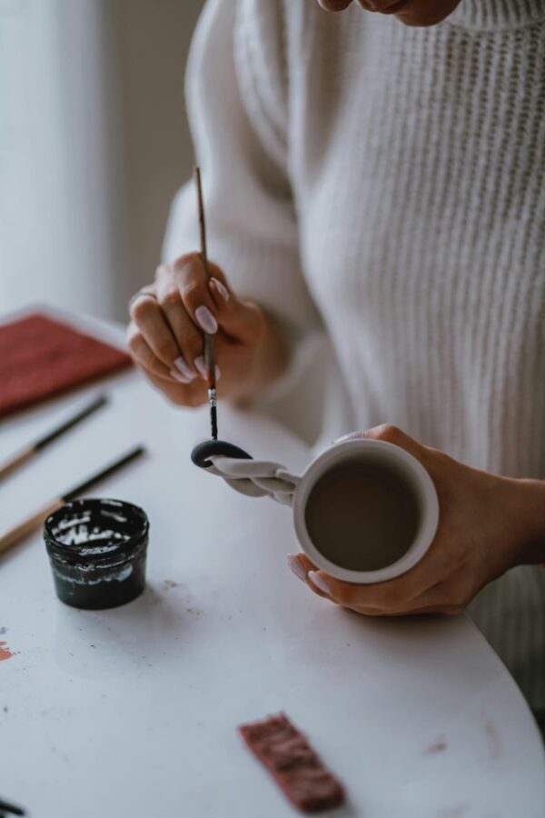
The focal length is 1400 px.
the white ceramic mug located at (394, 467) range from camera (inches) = 30.7
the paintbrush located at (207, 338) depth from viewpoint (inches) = 35.9
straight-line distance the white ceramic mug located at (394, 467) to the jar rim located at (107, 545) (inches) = 7.1
